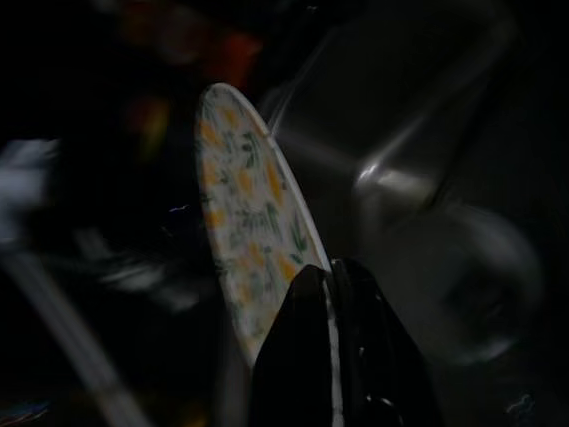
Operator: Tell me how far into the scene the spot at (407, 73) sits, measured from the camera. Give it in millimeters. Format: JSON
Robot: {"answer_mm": 493}
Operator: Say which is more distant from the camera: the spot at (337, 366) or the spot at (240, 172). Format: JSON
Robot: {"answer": "spot at (240, 172)"}
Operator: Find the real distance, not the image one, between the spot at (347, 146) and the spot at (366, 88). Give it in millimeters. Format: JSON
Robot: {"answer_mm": 92}
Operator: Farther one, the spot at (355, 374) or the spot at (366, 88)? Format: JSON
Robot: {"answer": "spot at (366, 88)"}
